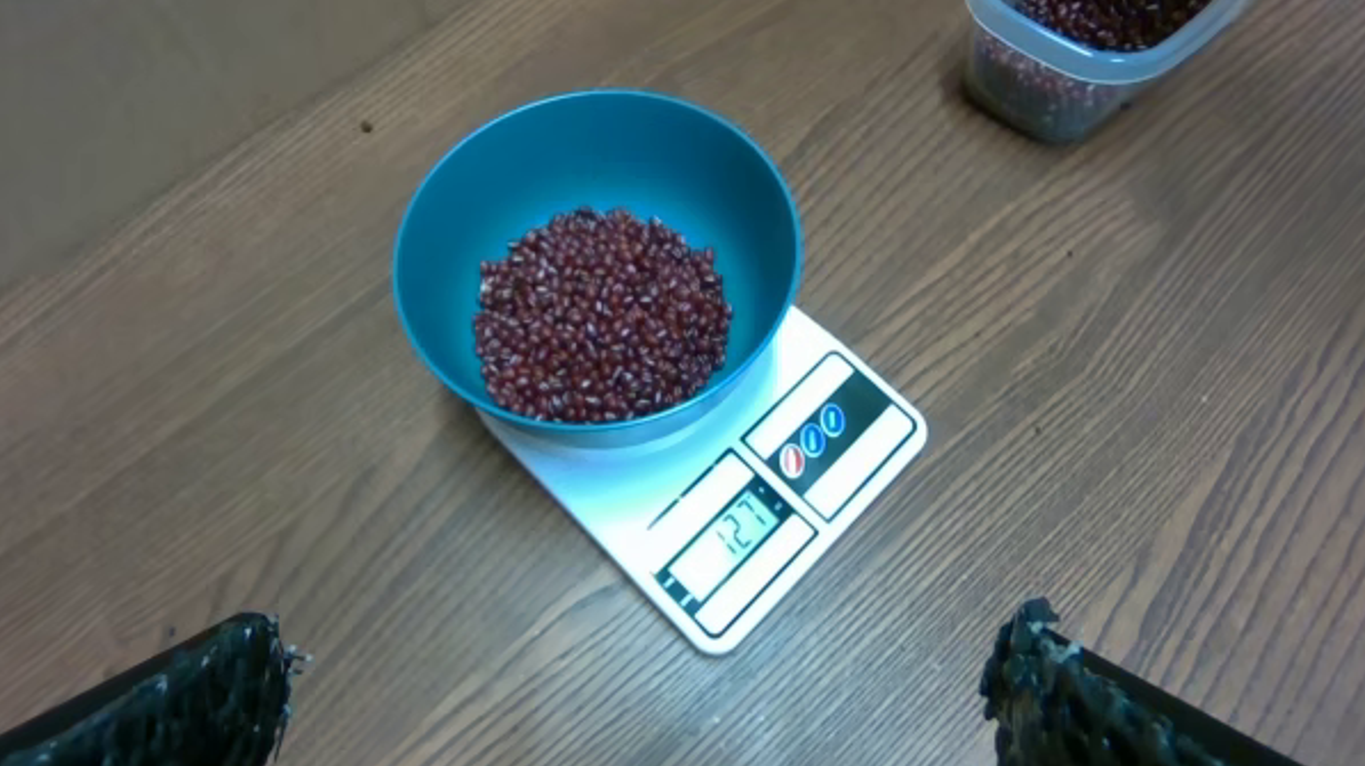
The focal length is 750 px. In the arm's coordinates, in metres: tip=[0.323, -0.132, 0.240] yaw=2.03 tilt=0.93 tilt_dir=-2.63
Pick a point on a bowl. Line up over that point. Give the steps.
Bowl: pixel (602, 149)
Spot straight below the gripper: (682, 737)
Gap right in the picture ~ -0.033 m
Gap up in the picture ~ 0.255 m
Picture right, in the arm's axes = (cos(yaw), sin(yaw)) = (cos(2.03), sin(2.03)) = (-0.443, 0.896)
Picture up, in the arm's axes = (-sin(yaw), cos(yaw)) = (-0.896, -0.443)
Move = gap right * picture right + gap up * picture up = -0.033 * (-0.443, 0.896) + 0.255 * (-0.896, -0.443) = (-0.214, -0.143) m
New position = tip + move = (0.323, -0.132) + (-0.214, -0.143) = (0.109, -0.275) m
Distance to move = sqrt((-0.214)**2 + (-0.143)**2) = 0.257 m
Already lined up (within 0.02 m)? 0.257 >= 0.02, so no
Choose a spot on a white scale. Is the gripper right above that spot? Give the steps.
White scale: pixel (714, 506)
Spot straight below the gripper: (682, 737)
Gap right in the picture ~ 0.017 m
Gap up in the picture ~ 0.094 m
Picture right, in the arm's axes = (cos(yaw), sin(yaw)) = (cos(2.03), sin(2.03)) = (-0.443, 0.896)
Picture up, in the arm's axes = (-sin(yaw), cos(yaw)) = (-0.896, -0.443)
Move = gap right * picture right + gap up * picture up = 0.017 * (-0.443, 0.896) + 0.094 * (-0.896, -0.443) = (-0.092, -0.026) m
New position = tip + move = (0.323, -0.132) + (-0.092, -0.026) = (0.231, -0.158) m
Distance to move = sqrt((-0.092)**2 + (-0.026)**2) = 0.096 m
Lined up (within 0.02 m)? 0.096 >= 0.02, so no
